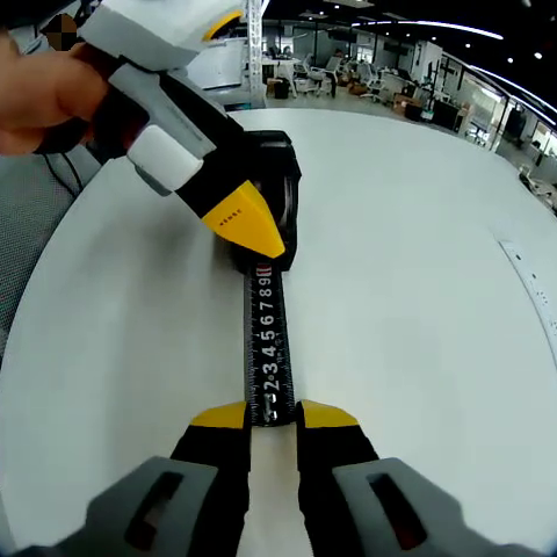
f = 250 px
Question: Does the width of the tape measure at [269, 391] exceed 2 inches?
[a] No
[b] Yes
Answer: [a]

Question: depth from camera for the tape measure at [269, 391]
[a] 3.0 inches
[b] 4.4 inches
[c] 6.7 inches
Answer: [b]

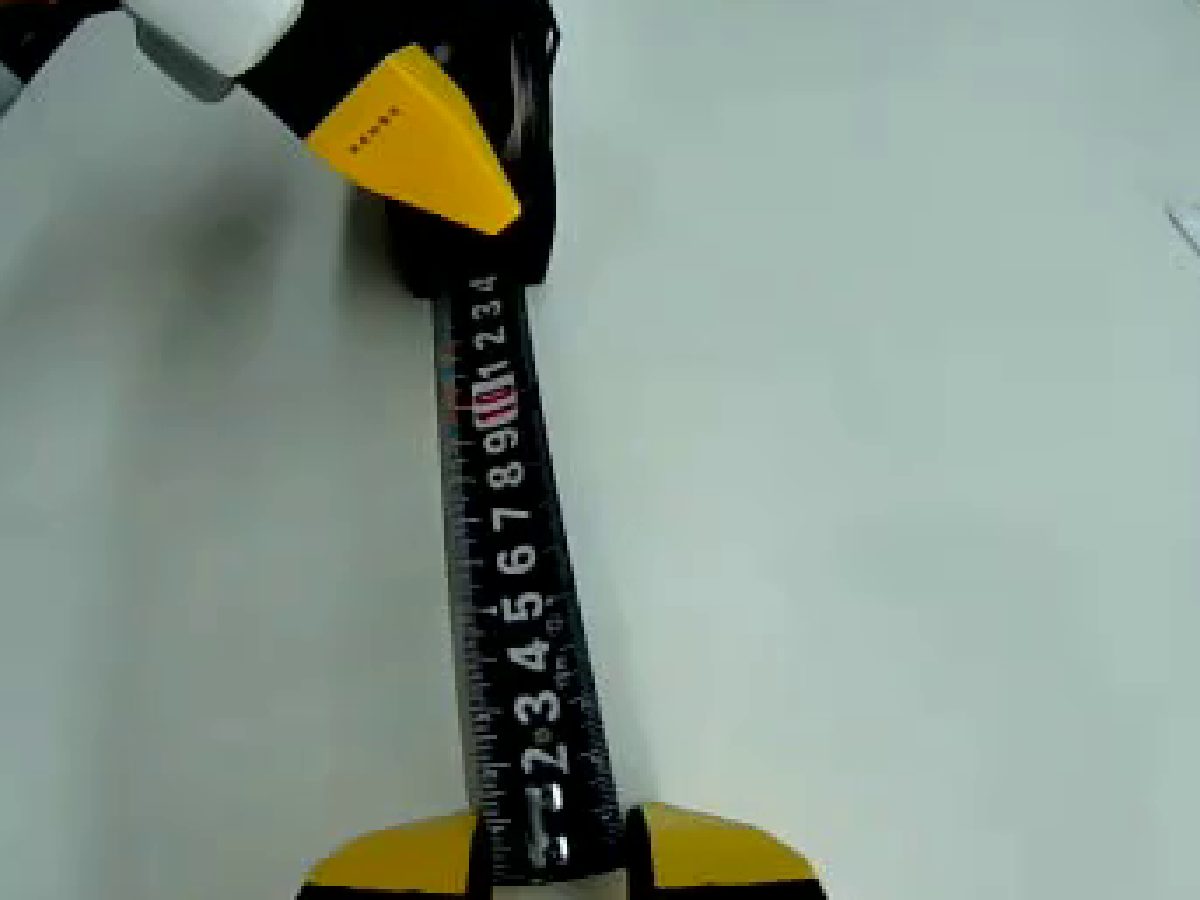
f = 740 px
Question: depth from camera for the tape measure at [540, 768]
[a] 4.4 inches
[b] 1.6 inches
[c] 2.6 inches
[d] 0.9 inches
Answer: [a]

